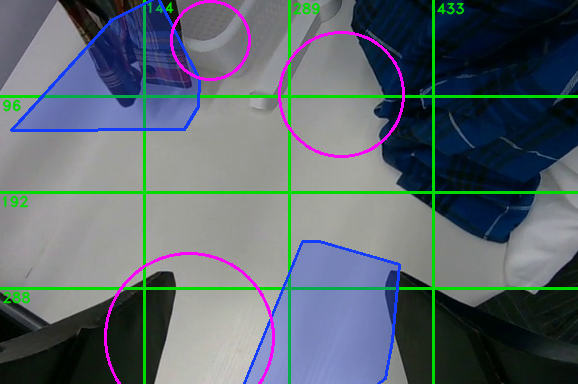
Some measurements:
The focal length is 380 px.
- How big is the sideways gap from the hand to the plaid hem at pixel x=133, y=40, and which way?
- 170 millimeters to the left
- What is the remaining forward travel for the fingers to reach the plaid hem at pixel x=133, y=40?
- 368 millimeters
